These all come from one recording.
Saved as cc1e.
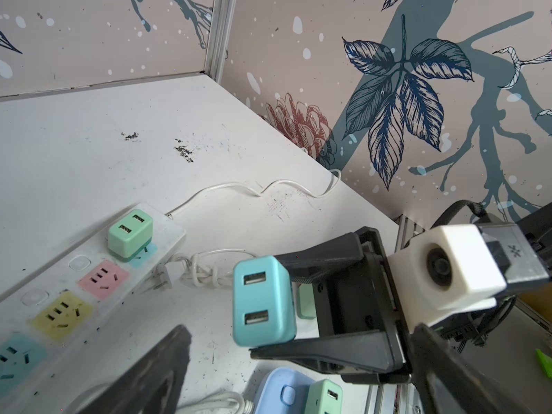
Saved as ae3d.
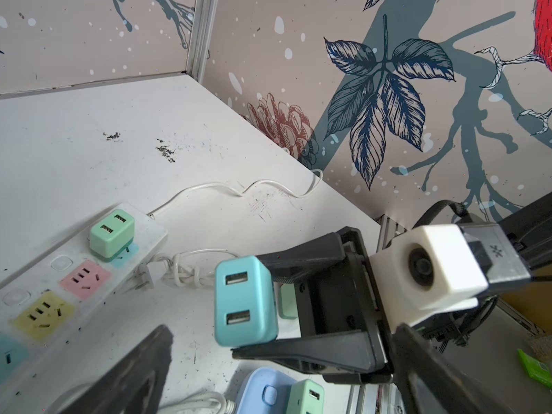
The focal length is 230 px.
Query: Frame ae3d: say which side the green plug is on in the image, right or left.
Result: left
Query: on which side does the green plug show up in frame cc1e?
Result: left
